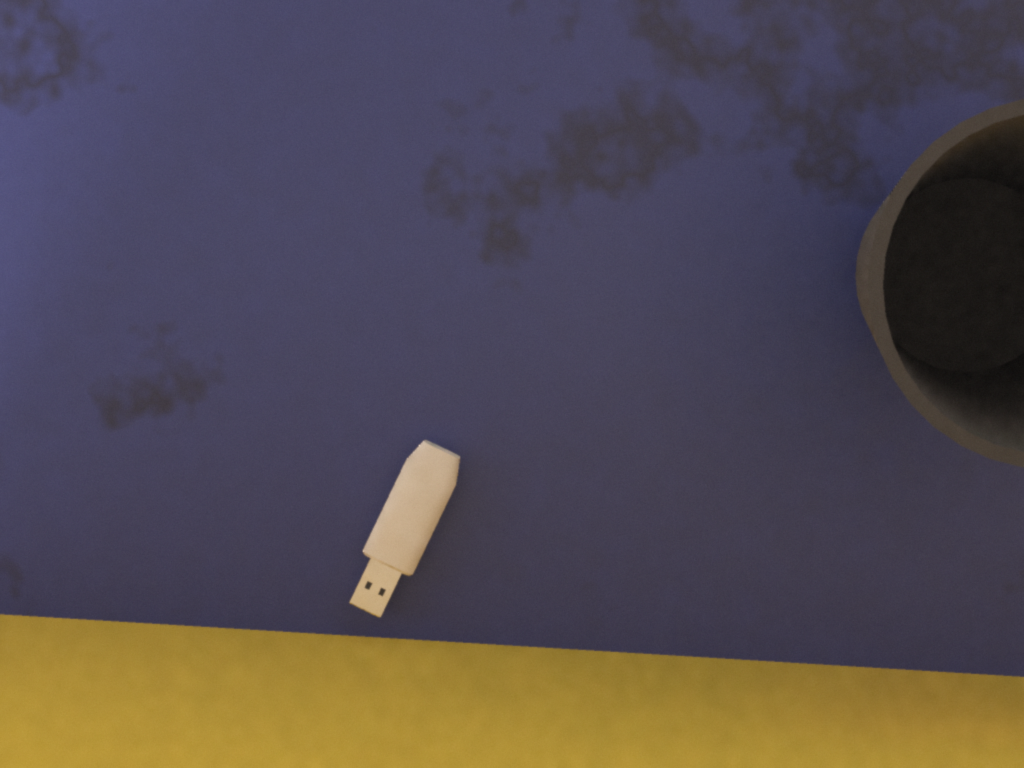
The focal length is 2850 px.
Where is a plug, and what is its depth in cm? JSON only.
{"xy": [406, 523], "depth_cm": 66.5}
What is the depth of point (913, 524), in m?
0.677
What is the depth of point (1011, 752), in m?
0.574
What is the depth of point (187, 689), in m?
0.589
